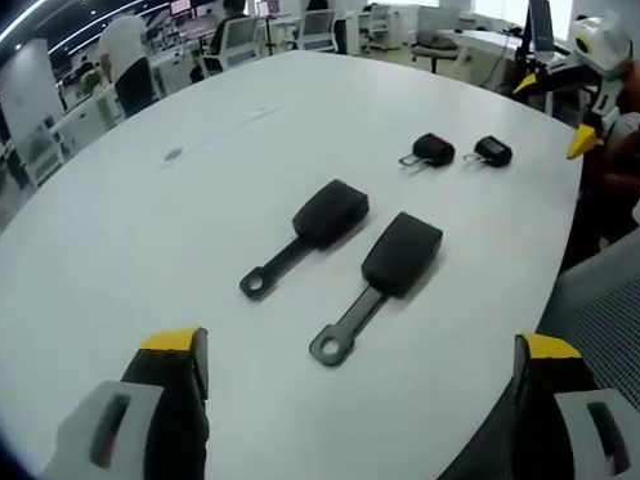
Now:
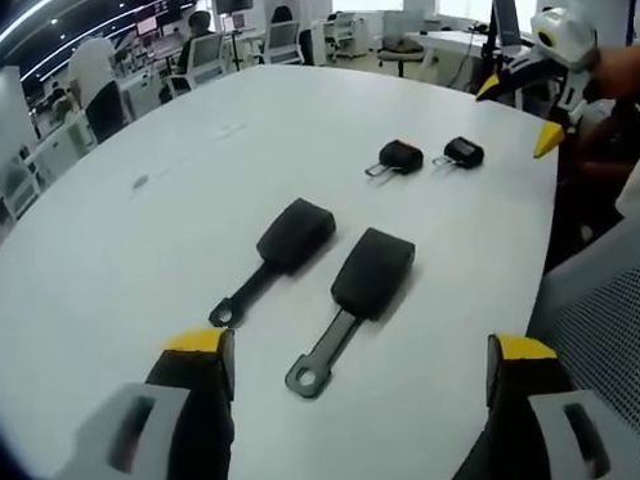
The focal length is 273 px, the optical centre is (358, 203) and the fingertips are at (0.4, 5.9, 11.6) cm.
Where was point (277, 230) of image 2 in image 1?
[313, 208]
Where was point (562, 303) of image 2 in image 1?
[573, 303]
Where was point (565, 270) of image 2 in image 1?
[580, 272]
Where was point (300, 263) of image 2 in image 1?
[333, 239]
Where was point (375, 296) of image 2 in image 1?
[402, 276]
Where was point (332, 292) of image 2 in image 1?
[362, 269]
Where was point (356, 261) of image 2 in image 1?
[386, 242]
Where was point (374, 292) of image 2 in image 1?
[401, 272]
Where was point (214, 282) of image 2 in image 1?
[243, 256]
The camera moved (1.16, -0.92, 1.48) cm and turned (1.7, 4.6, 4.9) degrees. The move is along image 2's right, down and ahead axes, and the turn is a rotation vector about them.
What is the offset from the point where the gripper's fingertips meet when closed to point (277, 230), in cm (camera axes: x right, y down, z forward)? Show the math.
In image 1: (313, 208)
Lens distortion: too large to triangulate
Estimated depth ≈ 24.6 cm
Right of the camera ≈ -7.5 cm
Down from the camera ≈ 2.6 cm
Offset = (right, down, depth) − fingertips = (-7.5, 2.6, 24.6) − (0.4, 5.9, 11.6) = (-7.9, -3.3, 13.0) cm
If I closed now, would that point be between the fingertips? no
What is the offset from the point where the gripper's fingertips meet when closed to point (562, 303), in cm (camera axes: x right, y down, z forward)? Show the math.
In image 1: (573, 303)
Lens distortion: too large to triangulate
Estimated depth ≈ 19.0 cm
Right of the camera ≈ 19.0 cm
Down from the camera ≈ 9.3 cm
Offset = (right, down, depth) − fingertips = (19.0, 9.3, 19.0) − (0.4, 5.9, 11.6) = (18.6, 3.4, 7.4) cm
If I closed now, would that point be between the fingertips? no
